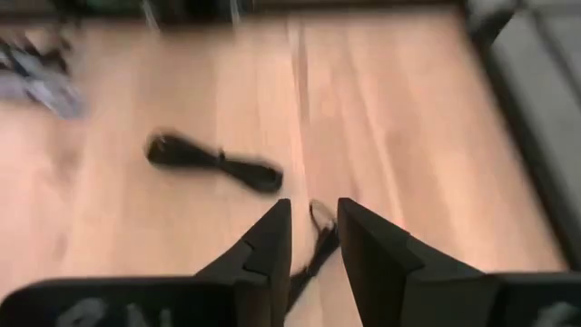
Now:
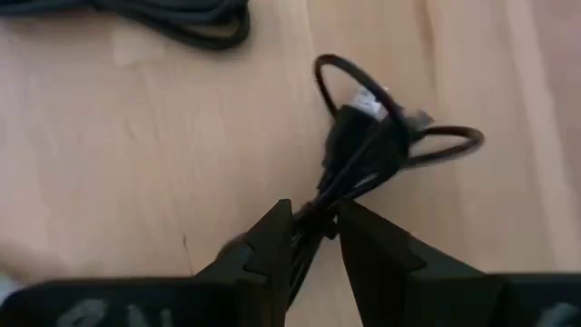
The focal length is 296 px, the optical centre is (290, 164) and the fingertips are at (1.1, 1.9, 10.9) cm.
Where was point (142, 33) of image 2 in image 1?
[230, 182]
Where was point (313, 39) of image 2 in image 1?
[308, 193]
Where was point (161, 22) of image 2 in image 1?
[239, 177]
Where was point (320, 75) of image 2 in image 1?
[310, 210]
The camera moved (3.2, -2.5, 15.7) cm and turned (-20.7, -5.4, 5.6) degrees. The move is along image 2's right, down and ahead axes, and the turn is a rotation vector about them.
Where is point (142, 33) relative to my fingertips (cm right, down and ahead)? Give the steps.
Same point in image 1: (230, 182)
Lens distortion: small
With the camera's turn undone = (230, 182) rotated by (20.7, 5.4, -5.6) degrees = (254, 78)
Disparity in x = 254 − 142 = 112 px
Pixels from centre = 254 − 290 = -36 px
Depth = (focal length × move right − pixels from centre × move ahead) ÷ disparity = (296 × 3.2 − (-36) × 15.7) ÷ 112 = (947.2 − (-565.2)) ÷ 112 = 1512.4 ÷ 112 = 13.5 cm
Right of the camera ≈ -6.9 cm
Down from the camera ≈ -6.1 cm
From the fingertips = (right, down, depth) − fingertips = (-6.9, -6.1, 13.5) − (1.1, 1.9, 10.9) = (-8.0, -8.0, 2.6) cm
Between the fingers? no
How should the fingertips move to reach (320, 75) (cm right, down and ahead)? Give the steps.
Same point in image 1: (310, 210)
Lens distortion: small
With the camera's turn undone = (310, 210) rotated by (20.7, 5.4, -5.6) degrees = (338, 98)
Disparity in y = 98 − 75 = 23 px
Pixels from centre = 98 − 164 = -66 px
Depth = (focal length × move down − pixels from centre × move ahead) ÷ disparity = (296 × (-2.5) − (-66) × 15.7) ÷ 23 = (-740 − (-1036.2)) ÷ 23 = 296.2 ÷ 23 = 12.9 cm
Right of the camera = (x − centre x) × depth ÷ focal length = (320 − 290) × 12.9 ÷ 296 = 1.3 cm
Down from the camera = (y − centre y) × depth ÷ focal length = (75 − 164) × 12.9 ÷ 296 = -3.9 cm
From the fingertips = (right, down, depth) − fingertips = (1.3, -3.9, 12.9) − (1.1, 1.9, 10.9) = (0.2, -5.8, 2.0) cm
Between the fingers? no
